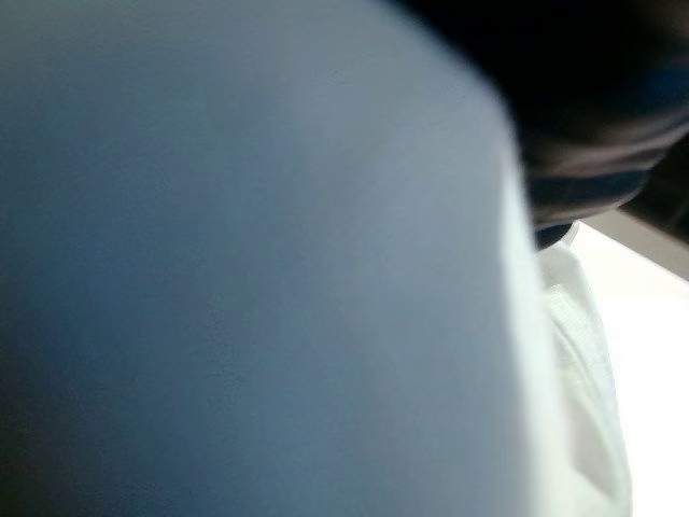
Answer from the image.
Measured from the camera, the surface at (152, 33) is 9.3 centimeters away.
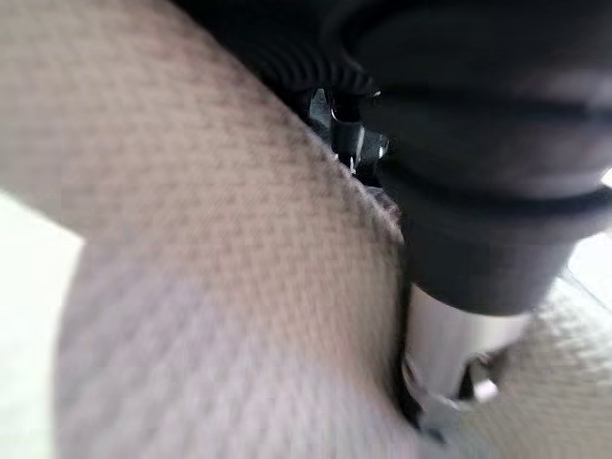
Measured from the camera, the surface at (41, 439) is 3.2 centimeters away.
